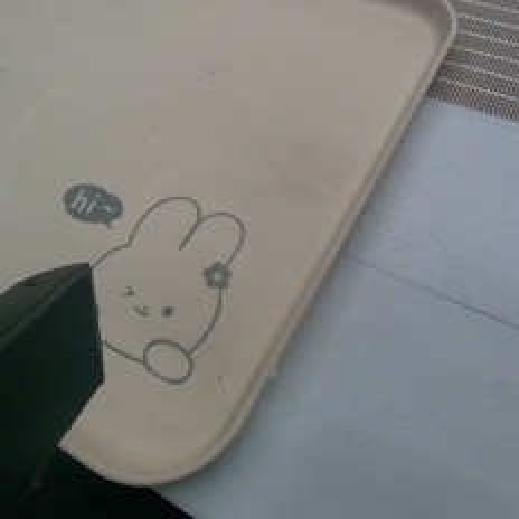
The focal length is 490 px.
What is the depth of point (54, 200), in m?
0.23
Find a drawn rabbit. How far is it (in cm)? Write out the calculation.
Pixel: (162, 294)
Edges: (131, 358), (191, 200)
Size in pixels = sqrt((191 - 131)**2 + (358 - 200)**2) = 169 px
Physical size ~ 7.3 cm
Depth = focal length * physical size / size in pixels = 490 * 7.3 / 169 = 21.2 cm
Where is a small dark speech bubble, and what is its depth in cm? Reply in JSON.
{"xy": [92, 204], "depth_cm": 22.1}
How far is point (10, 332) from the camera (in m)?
0.07
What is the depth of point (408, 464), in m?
0.16
